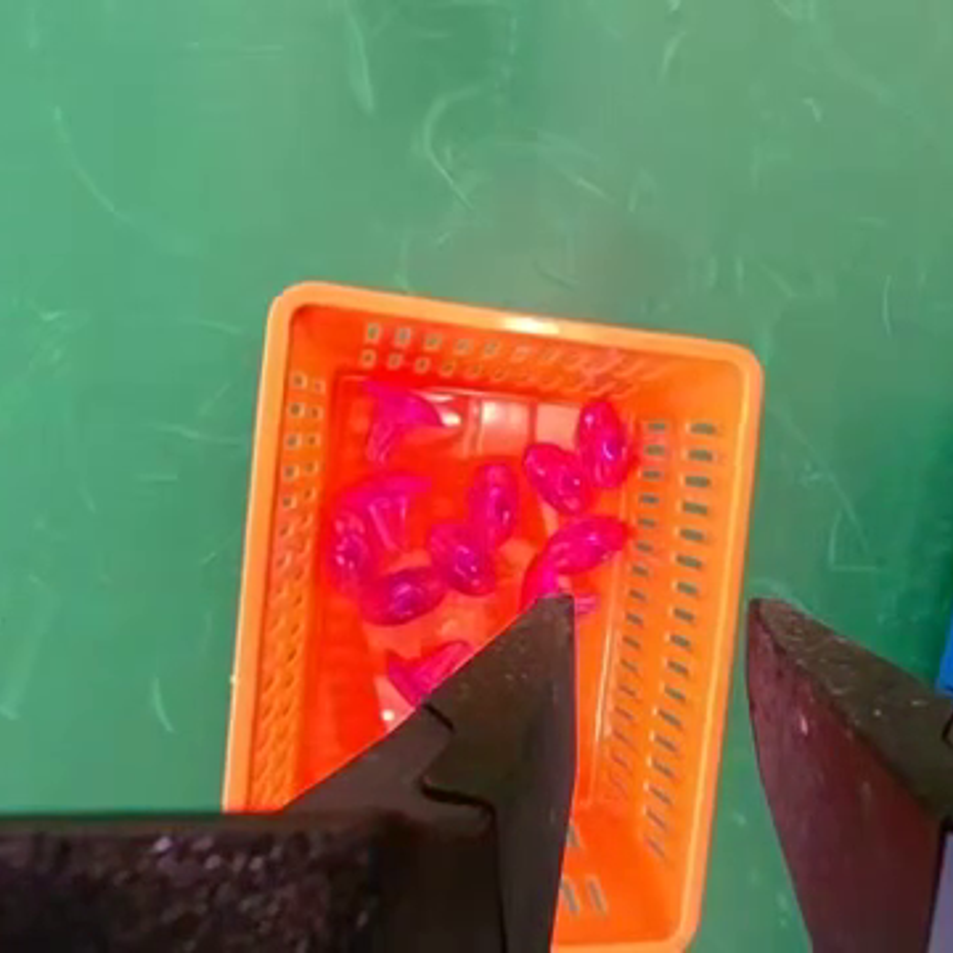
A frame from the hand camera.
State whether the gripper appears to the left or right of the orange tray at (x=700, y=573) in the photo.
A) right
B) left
B)
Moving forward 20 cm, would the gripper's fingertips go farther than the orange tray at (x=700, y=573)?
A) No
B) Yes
B)
